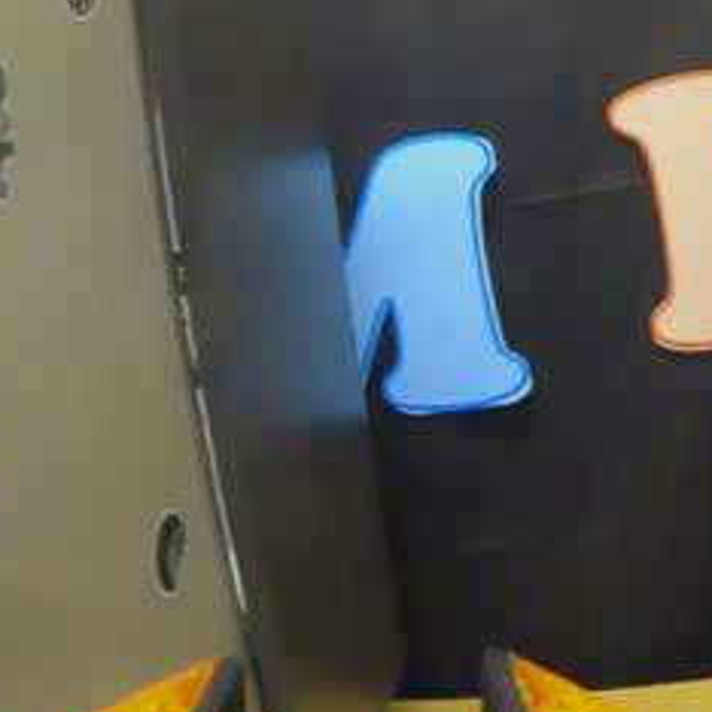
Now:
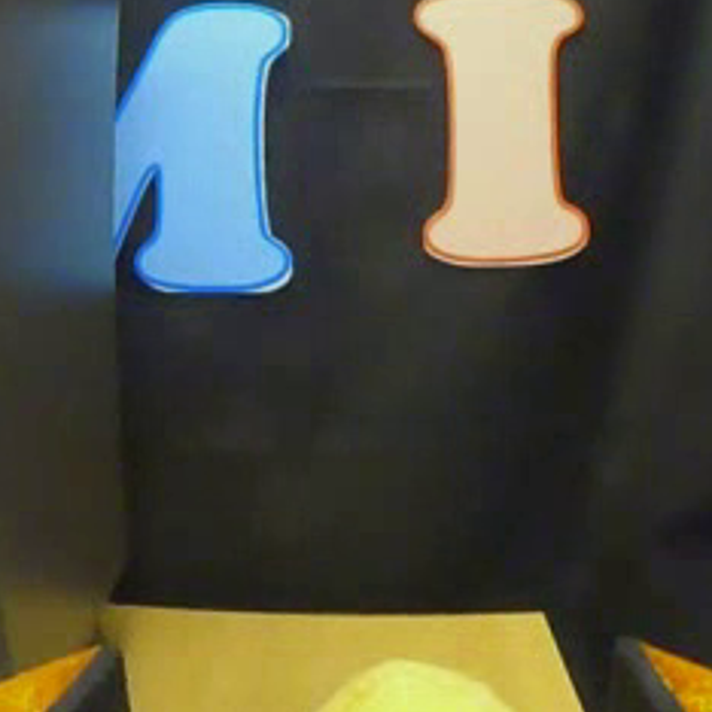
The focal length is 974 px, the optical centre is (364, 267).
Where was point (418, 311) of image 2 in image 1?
[657, 397]
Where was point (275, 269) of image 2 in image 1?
[515, 380]
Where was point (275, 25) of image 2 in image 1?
[479, 149]
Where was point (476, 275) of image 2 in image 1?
[706, 357]
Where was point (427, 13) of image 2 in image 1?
[620, 112]
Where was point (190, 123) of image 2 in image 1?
[414, 255]
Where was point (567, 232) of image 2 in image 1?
out of view
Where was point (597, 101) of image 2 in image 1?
out of view
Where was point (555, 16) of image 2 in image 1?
out of view
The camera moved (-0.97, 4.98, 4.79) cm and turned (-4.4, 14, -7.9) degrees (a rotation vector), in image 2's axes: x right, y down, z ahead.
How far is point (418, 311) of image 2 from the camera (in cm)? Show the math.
In image 1: (657, 397)
Lens distortion: too large to triangulate
Depth by eye ≈ 93.4 cm
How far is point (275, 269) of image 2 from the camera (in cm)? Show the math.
In image 1: (515, 380)
Lens distortion: too large to triangulate
Depth by eye ≈ 89.0 cm
